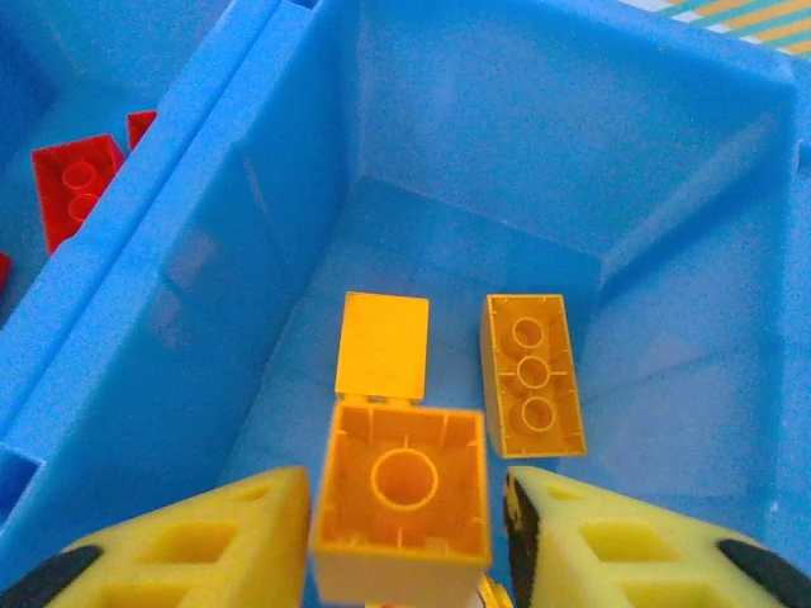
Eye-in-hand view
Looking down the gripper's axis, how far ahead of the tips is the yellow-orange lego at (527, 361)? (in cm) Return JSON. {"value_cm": 9.6}
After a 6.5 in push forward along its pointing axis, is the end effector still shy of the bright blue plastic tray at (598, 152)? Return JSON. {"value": false}
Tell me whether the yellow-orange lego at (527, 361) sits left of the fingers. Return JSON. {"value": false}
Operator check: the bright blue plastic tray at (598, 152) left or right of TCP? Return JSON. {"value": "right"}
